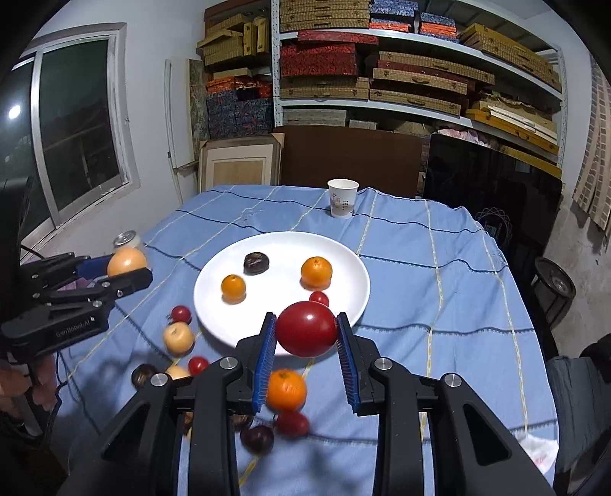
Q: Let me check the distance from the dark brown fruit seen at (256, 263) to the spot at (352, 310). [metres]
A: Approx. 0.172 metres
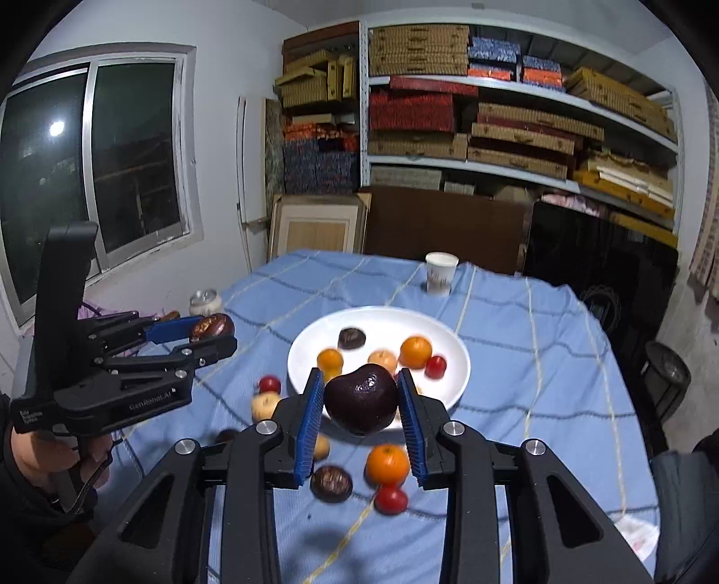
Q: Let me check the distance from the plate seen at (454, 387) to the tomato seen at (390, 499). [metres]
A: Approx. 0.175 metres
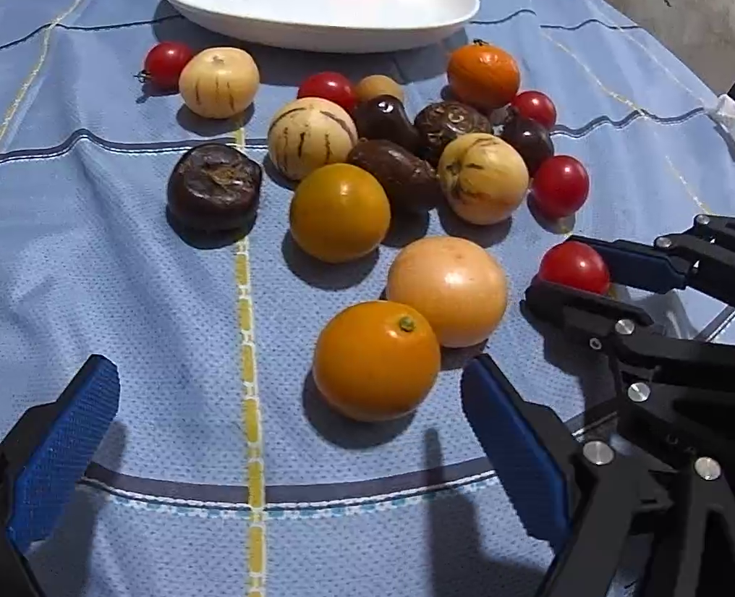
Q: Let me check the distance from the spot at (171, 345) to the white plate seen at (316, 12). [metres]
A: Approx. 0.278 metres
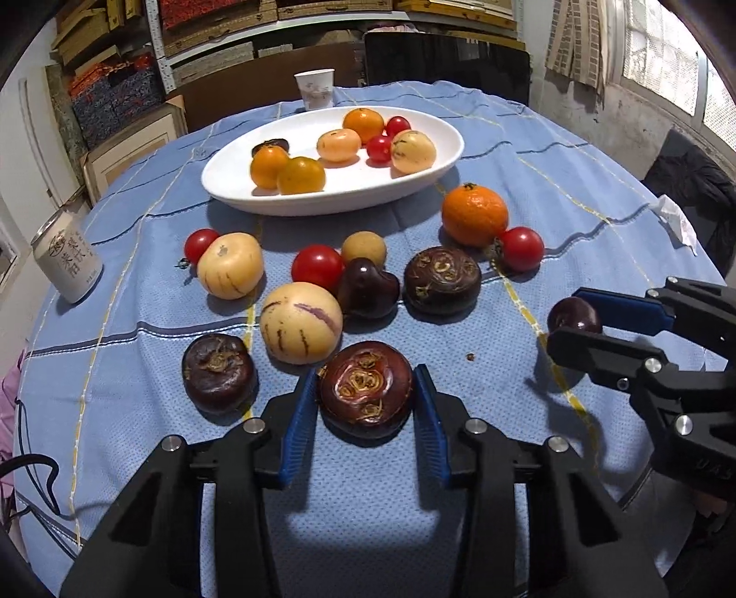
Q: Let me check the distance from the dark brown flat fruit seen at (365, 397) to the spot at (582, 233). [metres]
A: Approx. 0.224 metres
